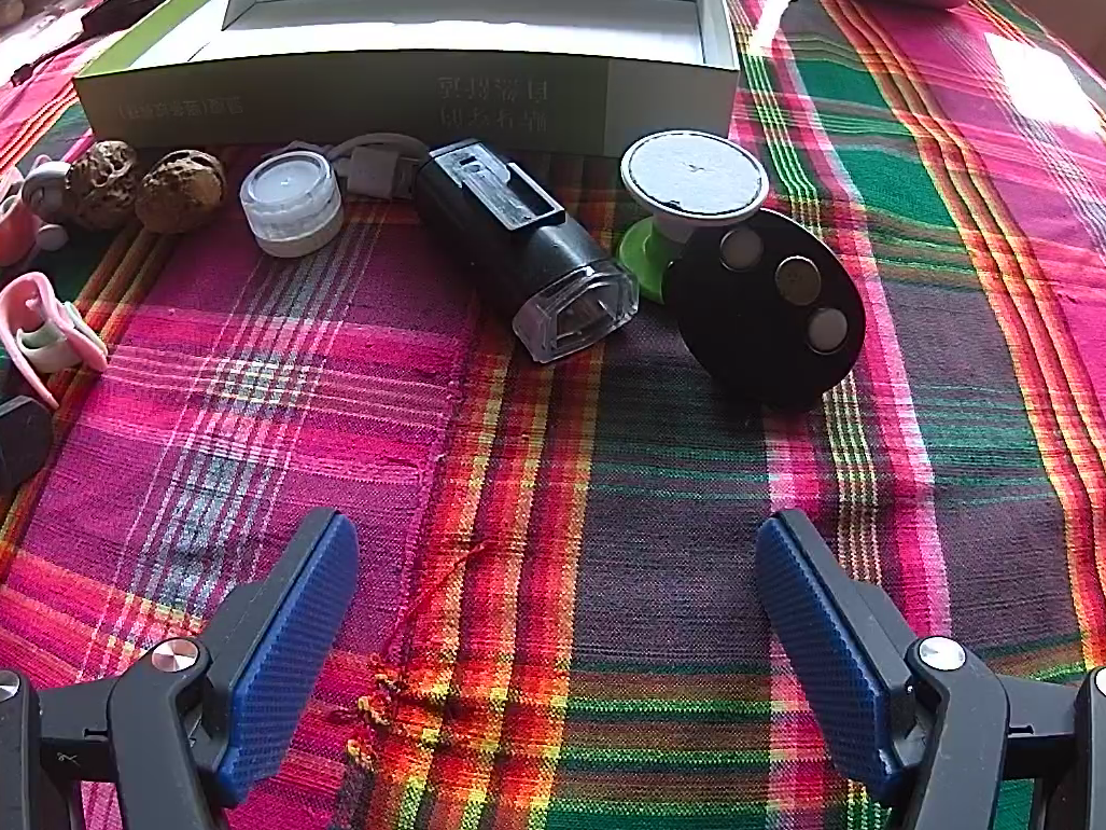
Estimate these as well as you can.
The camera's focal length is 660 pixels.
Judging by the image, how wide do you think the black disc is, in centimetres?
Answer:
4.6 centimeters.
Estimate how far the black disc at (768, 310) lies from the white round lid at (690, 179) in the physical scene. Give it in centimetres.
Answer:
3.4 centimeters.
Please report the distance between the lens and the black disc. Give it in centimetres.
Answer:
13.6 centimeters.
Report the depth value at the white round lid at (690, 179). Give it in centimetres.
Answer:
14.2 centimeters.
